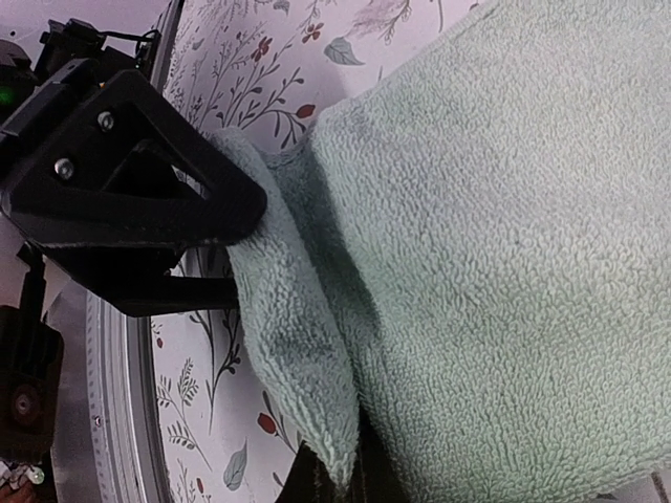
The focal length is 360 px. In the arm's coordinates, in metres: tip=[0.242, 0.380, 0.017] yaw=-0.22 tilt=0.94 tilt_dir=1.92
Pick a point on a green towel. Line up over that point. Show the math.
Green towel: at (453, 271)
Spot straight below the gripper: (350, 429)
Gap right in the picture ≈ 0.036 m
Gap up in the picture ≈ 0.042 m
Picture right, in the arm's axes = (cos(yaw), sin(yaw)) = (cos(-0.22), sin(-0.22)) = (0.976, -0.218)
Picture up, in the arm's axes = (-sin(yaw), cos(yaw)) = (0.218, 0.976)
Move = gap right · picture right + gap up · picture up = 0.036 · (0.976, -0.218) + 0.042 · (0.218, 0.976) = (0.044, 0.033) m
New position = tip + move = (0.242, 0.380) + (0.044, 0.033) = (0.286, 0.413) m
Length of the move = √(0.044² + 0.033²) = 0.055 m
Lined up before the move (within 0.02 m)? 0.055 ≥ 0.02, so no
